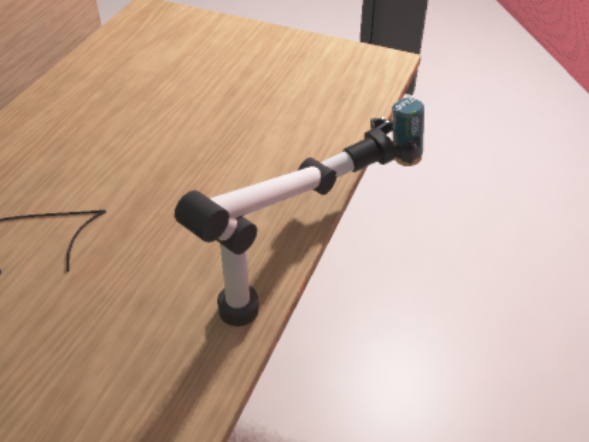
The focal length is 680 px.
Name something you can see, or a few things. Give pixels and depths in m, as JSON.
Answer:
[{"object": "jar", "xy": [408, 125], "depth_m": 1.287}]

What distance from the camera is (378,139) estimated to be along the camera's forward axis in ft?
4.232

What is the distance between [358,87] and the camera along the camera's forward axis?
1609mm

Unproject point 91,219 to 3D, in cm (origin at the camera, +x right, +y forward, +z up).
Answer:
(-38.8, 130.1, 0.3)

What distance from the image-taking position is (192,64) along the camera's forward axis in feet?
5.500

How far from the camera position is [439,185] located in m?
2.750

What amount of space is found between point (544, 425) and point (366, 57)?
46.88 inches

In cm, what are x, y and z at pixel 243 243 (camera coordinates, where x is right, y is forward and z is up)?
(-7.5, 100.7, -3.3)

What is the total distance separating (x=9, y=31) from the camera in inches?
67.88

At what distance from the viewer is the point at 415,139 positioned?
1.304 metres

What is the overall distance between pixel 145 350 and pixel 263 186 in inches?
12.78

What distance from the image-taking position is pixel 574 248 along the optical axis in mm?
2523

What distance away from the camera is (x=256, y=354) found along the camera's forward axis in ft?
3.622

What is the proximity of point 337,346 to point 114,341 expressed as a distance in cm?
120.8
